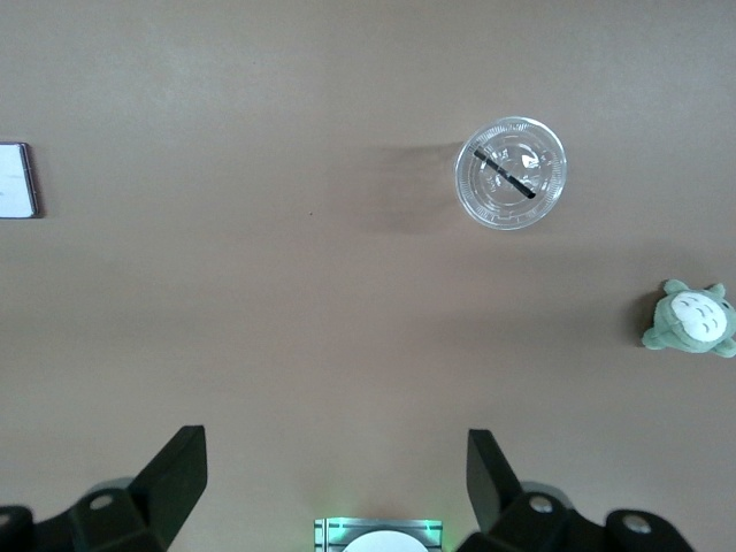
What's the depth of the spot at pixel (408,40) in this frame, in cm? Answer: About 48.8 centimeters
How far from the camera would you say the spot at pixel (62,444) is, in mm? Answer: About 634 millimeters
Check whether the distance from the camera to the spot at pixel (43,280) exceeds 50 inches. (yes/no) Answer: No
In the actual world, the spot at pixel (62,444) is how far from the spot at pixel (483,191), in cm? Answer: About 67.3 centimeters
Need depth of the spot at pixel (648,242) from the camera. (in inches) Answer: About 21.8 inches
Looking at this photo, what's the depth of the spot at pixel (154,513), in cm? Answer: About 11.5 centimeters
